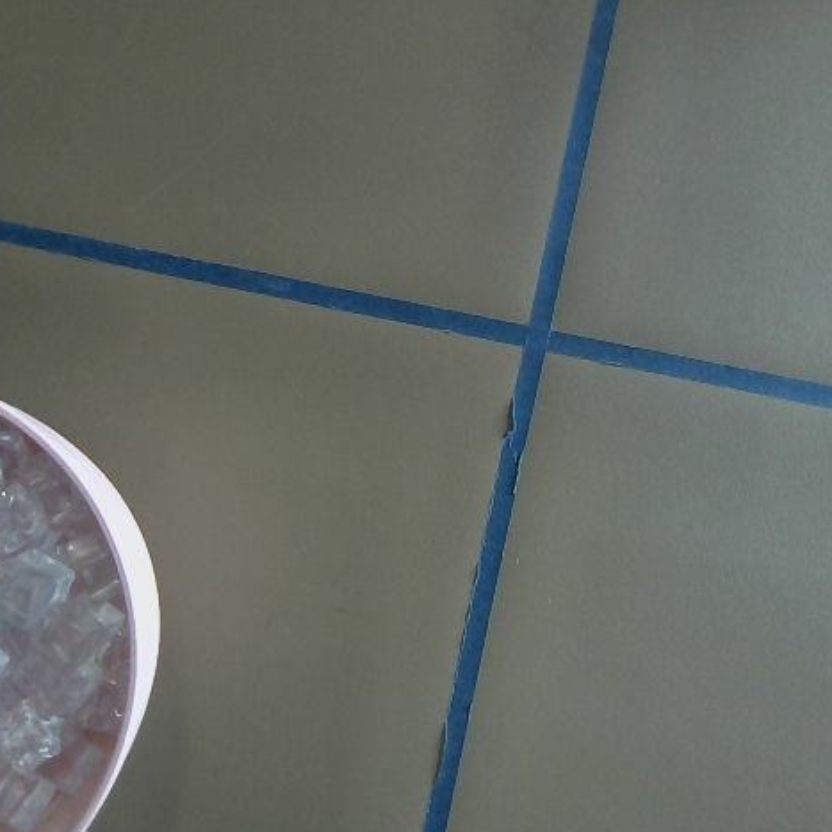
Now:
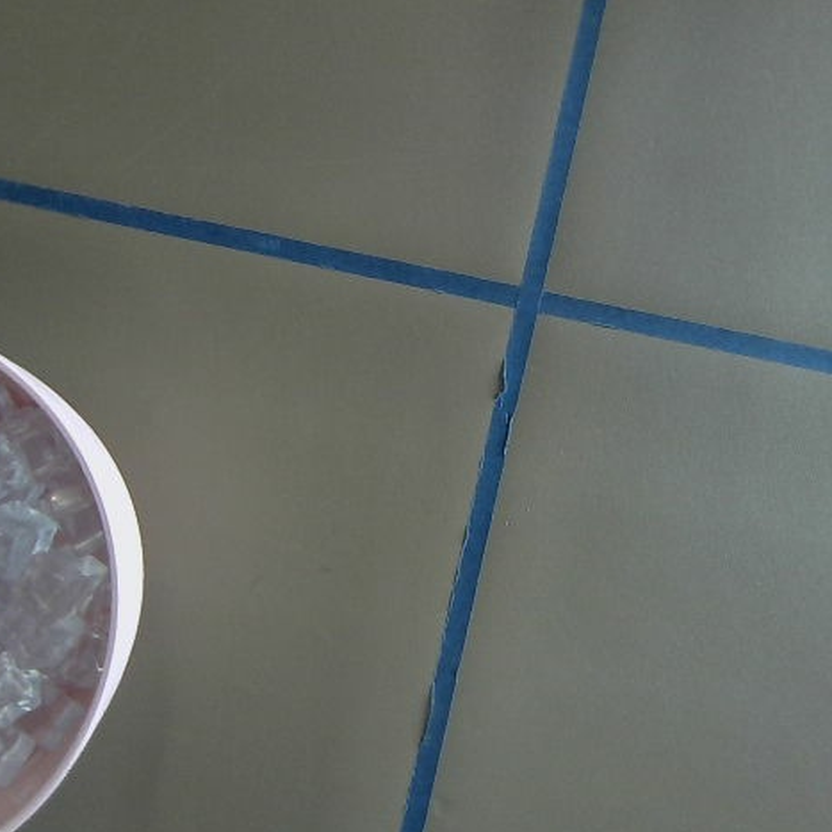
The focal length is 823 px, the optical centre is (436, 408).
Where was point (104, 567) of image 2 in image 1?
[121, 614]
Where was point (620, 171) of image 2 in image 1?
[627, 211]
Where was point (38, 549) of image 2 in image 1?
[56, 598]
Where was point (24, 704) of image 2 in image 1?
[44, 751]
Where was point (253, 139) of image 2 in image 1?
[262, 182]
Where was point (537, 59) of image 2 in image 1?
[542, 100]
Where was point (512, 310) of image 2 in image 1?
[521, 350]
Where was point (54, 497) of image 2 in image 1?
[71, 547]
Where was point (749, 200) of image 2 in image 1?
[754, 238]
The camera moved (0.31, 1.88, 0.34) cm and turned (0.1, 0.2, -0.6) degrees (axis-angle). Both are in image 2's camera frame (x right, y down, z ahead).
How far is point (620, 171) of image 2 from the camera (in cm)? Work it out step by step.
Same point in image 1: (627, 211)
Lens distortion: small
Without the rotation = (627, 211) rotated by (-0.1, -0.2, 0.6) degrees = (626, 215)
Shift in y = 215 - 171 = 44 px
Pixels from centre = 215 - 408 = -193 px
Depth = (focal length * move down - pixels from centre * move ahead) / shift = (823 * 1.88 - (-193) * 0.34) / 44 = (1547.24 - (-65.62)) / 44 = 1612.86 / 44 = 36.7 cm
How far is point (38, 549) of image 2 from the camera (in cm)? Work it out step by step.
Same point in image 1: (56, 598)
Lens distortion: small
Without the rotation = (56, 598) rotated by (-0.1, -0.2, 0.6) degrees = (50, 596)
Shift in y = 596 - 549 = 47 px
Pixels from centre = 596 - 408 = 188 px
Depth = (focal length * move down - pixels from centre * move ahead) / shift = (823 * 1.88 - 188 * 0.34) / 47 = (1547.24 - 63.92) / 47 = 1483.32 / 47 = 31.6 cm
